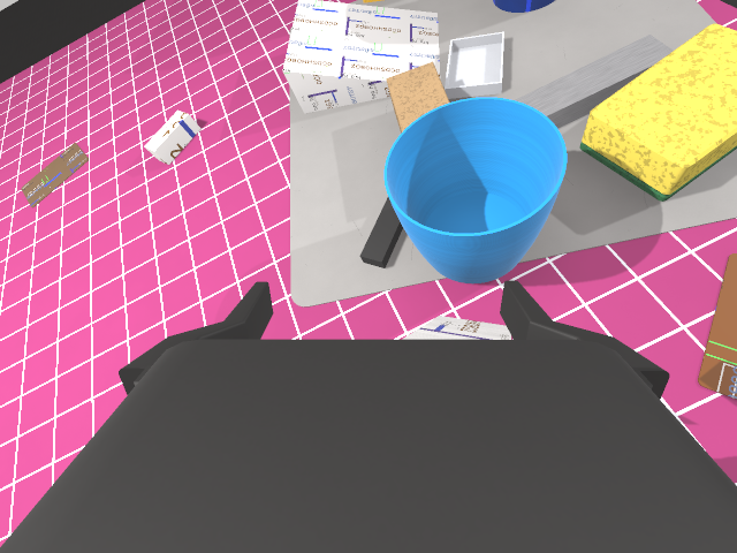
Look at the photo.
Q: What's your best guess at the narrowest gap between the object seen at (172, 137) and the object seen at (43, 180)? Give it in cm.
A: 11.5 centimeters
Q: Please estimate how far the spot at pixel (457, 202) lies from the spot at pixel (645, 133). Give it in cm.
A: 12.1 centimeters
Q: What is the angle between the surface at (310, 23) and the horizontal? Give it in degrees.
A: 19 degrees
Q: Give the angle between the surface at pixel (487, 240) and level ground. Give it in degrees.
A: 89 degrees
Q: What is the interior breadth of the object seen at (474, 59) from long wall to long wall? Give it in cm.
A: 4.5 centimeters
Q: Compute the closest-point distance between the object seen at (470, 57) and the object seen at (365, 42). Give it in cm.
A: 0.6 centimeters
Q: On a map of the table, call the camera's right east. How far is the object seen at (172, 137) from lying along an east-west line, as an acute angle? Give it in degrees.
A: 57 degrees
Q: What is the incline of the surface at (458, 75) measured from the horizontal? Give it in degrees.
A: 0 degrees
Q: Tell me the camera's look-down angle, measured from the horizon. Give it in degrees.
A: 60 degrees
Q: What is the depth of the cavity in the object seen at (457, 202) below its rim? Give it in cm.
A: 7.5 centimeters
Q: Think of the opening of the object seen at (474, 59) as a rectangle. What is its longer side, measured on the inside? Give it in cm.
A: 6.3 centimeters
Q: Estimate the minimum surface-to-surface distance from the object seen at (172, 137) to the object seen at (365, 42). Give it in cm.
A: 12.8 centimeters
